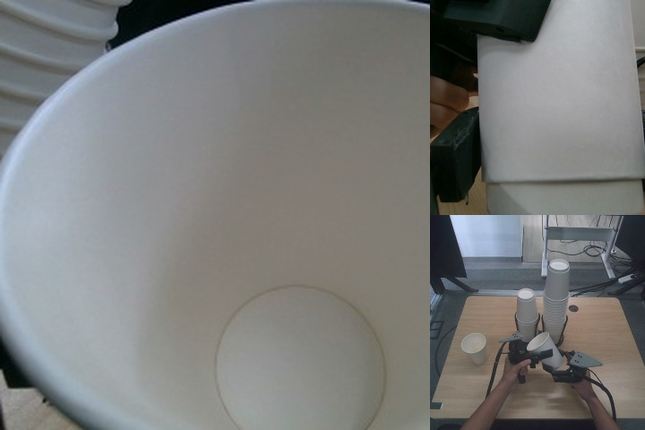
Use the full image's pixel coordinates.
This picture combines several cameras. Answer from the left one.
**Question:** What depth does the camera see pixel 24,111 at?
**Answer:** Approximately 15.8 centimetres.

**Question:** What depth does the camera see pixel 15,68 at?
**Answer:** Approximately 14.5 centimetres.

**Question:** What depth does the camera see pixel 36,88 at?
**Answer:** Approximately 15.4 centimetres.

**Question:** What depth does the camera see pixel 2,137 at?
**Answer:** Approximately 16.1 centimetres.

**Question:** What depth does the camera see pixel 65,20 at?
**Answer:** Approximately 14.4 centimetres.

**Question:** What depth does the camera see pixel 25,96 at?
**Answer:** Approximately 15.2 centimetres.

